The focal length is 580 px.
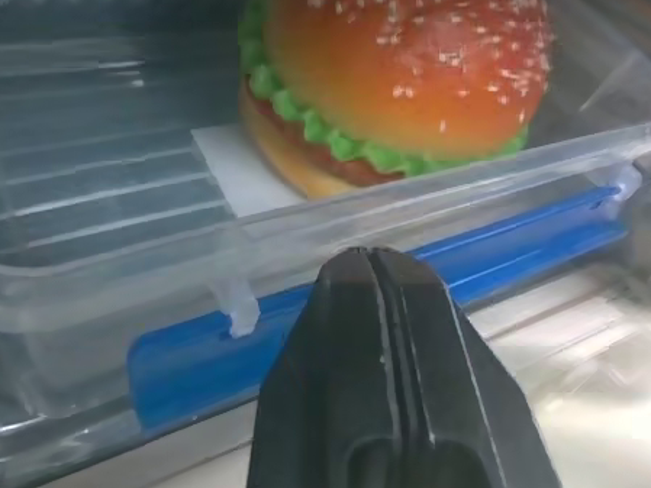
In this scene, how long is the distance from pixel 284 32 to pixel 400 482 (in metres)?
0.16

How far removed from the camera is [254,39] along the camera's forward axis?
19.9 centimetres

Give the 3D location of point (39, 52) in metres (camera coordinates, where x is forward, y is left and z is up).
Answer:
(0.230, 0.116, 0.078)

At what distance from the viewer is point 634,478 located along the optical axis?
18.5 centimetres

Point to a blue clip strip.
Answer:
[445,265]

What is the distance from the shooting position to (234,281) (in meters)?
0.12

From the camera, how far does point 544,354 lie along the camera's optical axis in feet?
0.66

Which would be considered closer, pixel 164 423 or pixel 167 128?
pixel 164 423

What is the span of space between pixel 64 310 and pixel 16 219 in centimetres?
10.1

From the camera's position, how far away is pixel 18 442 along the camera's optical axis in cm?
12.8

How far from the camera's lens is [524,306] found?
8.31 inches

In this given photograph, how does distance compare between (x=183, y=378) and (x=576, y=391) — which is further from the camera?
(x=576, y=391)

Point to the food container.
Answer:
(84, 245)

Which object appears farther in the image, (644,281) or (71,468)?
(644,281)

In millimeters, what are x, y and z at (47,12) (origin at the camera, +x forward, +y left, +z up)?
(225, 111, 93)

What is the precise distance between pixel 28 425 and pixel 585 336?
182 mm

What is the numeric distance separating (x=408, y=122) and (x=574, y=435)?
0.12 metres

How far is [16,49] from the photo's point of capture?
0.742 ft

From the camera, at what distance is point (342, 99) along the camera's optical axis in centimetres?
18.0
